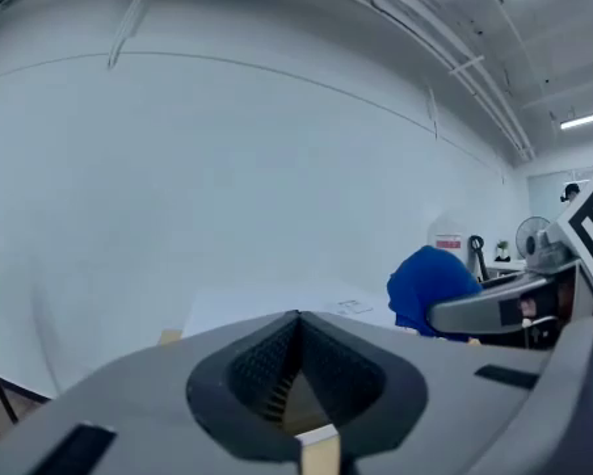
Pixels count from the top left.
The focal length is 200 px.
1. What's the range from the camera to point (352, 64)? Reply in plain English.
The z-distance from the camera to point (352, 64) is 1253 millimetres.
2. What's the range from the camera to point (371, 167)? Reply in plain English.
The z-distance from the camera to point (371, 167) is 1281 millimetres.
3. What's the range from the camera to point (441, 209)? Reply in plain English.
The z-distance from the camera to point (441, 209) is 1589 millimetres.
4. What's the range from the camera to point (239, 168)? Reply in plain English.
The z-distance from the camera to point (239, 168) is 963 millimetres.
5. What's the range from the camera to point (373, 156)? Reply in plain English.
The z-distance from the camera to point (373, 156) is 1290 millimetres.
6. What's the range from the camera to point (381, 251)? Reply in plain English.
The z-distance from the camera to point (381, 251) is 1307 millimetres.
